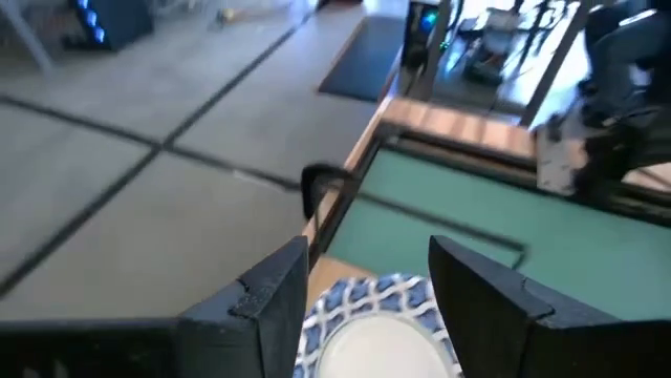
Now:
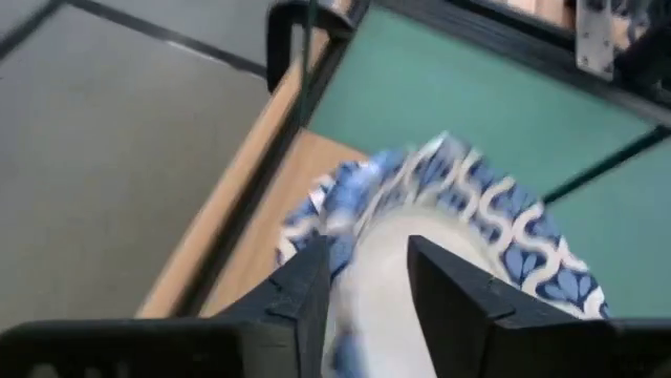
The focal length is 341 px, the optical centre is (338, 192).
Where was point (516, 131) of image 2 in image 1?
[491, 244]
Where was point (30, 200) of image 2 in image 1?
[119, 309]
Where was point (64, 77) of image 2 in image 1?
[155, 206]
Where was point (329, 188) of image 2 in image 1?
[328, 294]
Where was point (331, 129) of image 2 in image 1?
[345, 251]
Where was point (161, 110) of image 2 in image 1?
[226, 228]
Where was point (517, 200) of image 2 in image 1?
hidden
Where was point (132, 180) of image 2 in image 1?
[198, 289]
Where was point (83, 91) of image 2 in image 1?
[167, 217]
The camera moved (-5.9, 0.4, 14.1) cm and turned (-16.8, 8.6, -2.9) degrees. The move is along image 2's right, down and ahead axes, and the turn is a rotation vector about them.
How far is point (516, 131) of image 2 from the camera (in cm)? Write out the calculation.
Same point in image 1: (491, 244)
Lens distortion: small
Without the rotation = (491, 244) rotated by (16.8, -8.6, 2.9) degrees = (432, 149)
Parallax in x = 432 − 516 = -84 px
Pixels from centre = 432 − 338 = 94 px
Depth = (focal length × move right − pixels from centre × move ahead) ÷ parallax = (341 × (-5.9) − 94 × 14.1) ÷ (-84) = (-2011.9 − 1325.4) ÷ (-84) = -3337.3 ÷ (-84) = 39.7 cm
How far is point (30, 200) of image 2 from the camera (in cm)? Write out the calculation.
Same point in image 1: (119, 309)
Lens distortion: small
Without the rotation = (119, 309) rotated by (16.8, -8.6, 2.9) degrees = (50, 199)
Parallax in x = 50 − 30 = 20 px
Pixels from centre = 50 − 338 = -288 px
Depth = (focal length × move right − pixels from centre × move ahead) ÷ parallax = (341 × (-5.9) − (-288) × 14.1) ÷ 20 = (-2011.9 − (-4060.8)) ÷ 20 = 2048.9 ÷ 20 = 102.4 cm
